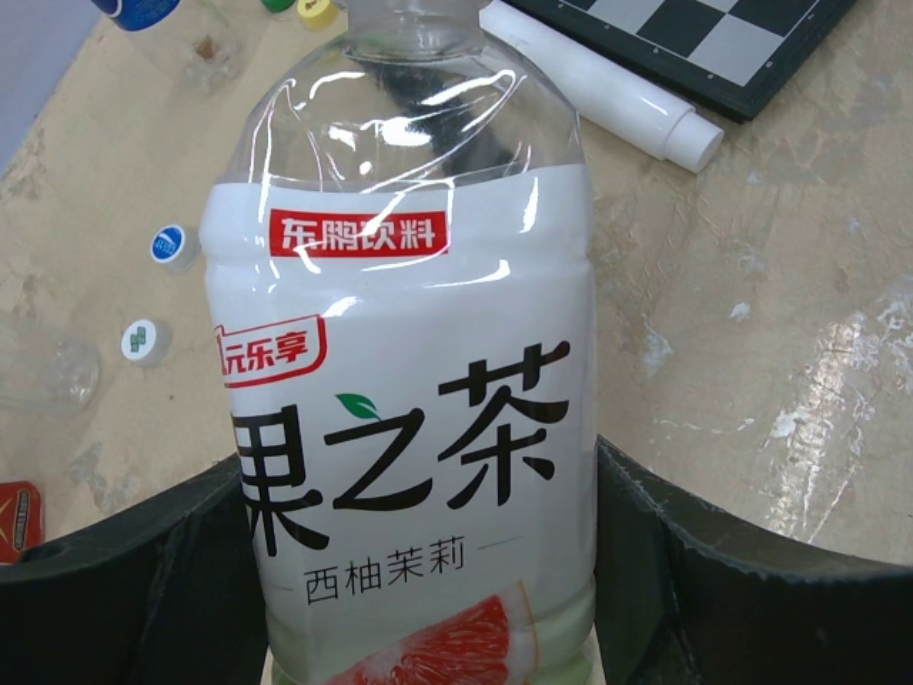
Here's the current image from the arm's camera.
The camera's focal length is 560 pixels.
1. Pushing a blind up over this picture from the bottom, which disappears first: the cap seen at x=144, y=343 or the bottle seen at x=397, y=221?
the cap
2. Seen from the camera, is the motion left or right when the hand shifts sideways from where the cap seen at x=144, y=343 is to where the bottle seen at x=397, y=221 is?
right
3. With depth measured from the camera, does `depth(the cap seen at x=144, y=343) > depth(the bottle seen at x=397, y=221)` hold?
yes
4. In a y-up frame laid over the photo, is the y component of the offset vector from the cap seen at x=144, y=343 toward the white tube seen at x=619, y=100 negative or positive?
positive
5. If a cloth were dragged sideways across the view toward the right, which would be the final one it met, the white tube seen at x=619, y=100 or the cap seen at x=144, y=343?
the white tube
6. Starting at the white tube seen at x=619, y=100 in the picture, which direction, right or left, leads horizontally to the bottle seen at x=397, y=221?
left
